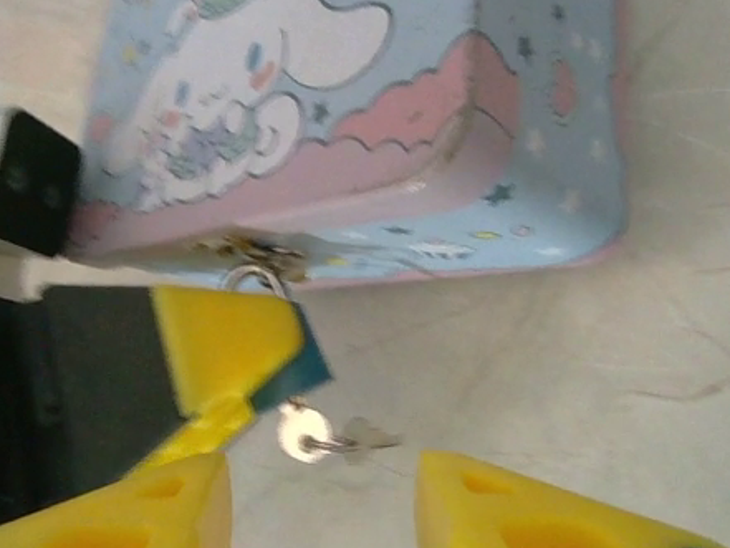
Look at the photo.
distant one of point column 424, row 30, point column 128, row 427:
point column 128, row 427
range point column 47, row 295 to point column 360, row 295 (m):
0.127
nearer item, point column 704, row 136 vs point column 360, row 295:
point column 704, row 136
point column 346, row 419 depth beyond point column 209, row 17 (m):
0.085
